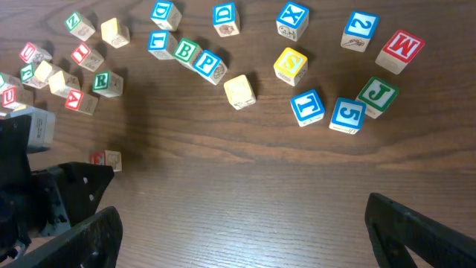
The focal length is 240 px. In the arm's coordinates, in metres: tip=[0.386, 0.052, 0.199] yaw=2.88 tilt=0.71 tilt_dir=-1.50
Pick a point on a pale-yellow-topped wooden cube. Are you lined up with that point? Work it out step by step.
Pale-yellow-topped wooden cube: at (114, 32)
Where the gripper would land, going straight down: (283, 201)
Offset right in the image: about -0.244 m
Offset up in the image: about 0.251 m
Image right, in the arm's axes = (cos(yaw), sin(yaw)) = (cos(2.88), sin(2.88)) = (-0.966, 0.259)
Image up, in the arm's axes = (-sin(yaw), cos(yaw)) = (-0.259, -0.966)
Move = offset right * image right + offset up * image up = -0.244 * (-0.966, 0.259) + 0.251 * (-0.259, -0.966) = (0.171, -0.306) m
Goal = tip + move = (0.386, 0.052) + (0.171, -0.306) = (0.557, -0.254) m
Length of the move = sqrt(0.171^2 + (-0.306)^2) = 0.351 m
Lined up (within 0.02 m)? 0.351 >= 0.02, so no
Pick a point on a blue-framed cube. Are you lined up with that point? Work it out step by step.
Blue-framed cube: at (306, 103)
Where the gripper would land, going straight down: (283, 201)
Offset right in the image: about 0.033 m
Offset up in the image: about 0.107 m
Image right, in the arm's axes = (cos(yaw), sin(yaw)) = (cos(2.88), sin(2.88)) = (-0.966, 0.259)
Image up, in the arm's axes = (-sin(yaw), cos(yaw)) = (-0.259, -0.966)
Move = offset right * image right + offset up * image up = 0.033 * (-0.966, 0.259) + 0.107 * (-0.259, -0.966) = (-0.060, -0.095) m
Goal = tip + move = (0.386, 0.052) + (-0.060, -0.095) = (0.326, -0.043) m
Length of the move = sqrt((-0.060)^2 + (-0.095)^2) = 0.112 m
Lined up (within 0.02 m)? 0.112 >= 0.02, so no
